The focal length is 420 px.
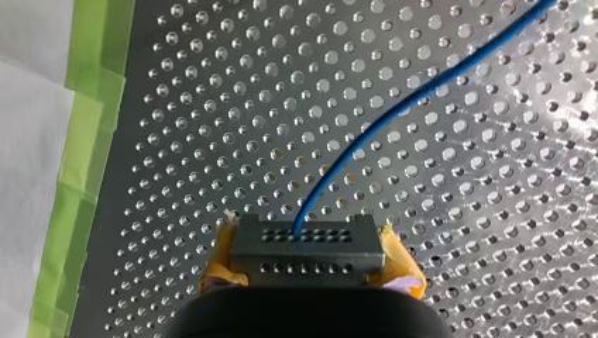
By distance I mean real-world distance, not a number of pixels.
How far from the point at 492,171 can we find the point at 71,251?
1.185 ft

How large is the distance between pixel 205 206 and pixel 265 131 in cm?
8.3

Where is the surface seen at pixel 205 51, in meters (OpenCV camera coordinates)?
(-0.071, -0.097, 0.318)

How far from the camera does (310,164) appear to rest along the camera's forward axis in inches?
12.73

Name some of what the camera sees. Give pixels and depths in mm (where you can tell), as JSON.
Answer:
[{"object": "grey connector", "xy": [308, 245]}, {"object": "blue cable", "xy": [394, 111]}, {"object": "perforated table", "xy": [212, 106], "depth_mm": 330}]

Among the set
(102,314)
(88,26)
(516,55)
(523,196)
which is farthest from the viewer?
(102,314)

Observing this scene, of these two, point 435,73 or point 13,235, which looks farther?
point 13,235

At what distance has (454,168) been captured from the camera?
1.004ft

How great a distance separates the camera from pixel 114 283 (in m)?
0.386

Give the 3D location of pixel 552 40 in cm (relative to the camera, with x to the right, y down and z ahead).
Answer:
(16.1, -9.0, 27.3)

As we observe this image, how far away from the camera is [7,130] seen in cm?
37.3

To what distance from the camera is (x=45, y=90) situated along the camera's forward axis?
35.3 centimetres

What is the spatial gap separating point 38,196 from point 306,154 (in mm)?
249

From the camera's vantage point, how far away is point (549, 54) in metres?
0.275

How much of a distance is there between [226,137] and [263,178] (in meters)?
0.043

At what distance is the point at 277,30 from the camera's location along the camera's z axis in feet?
0.999

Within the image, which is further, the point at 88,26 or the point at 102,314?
the point at 102,314

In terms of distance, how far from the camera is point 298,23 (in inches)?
11.83
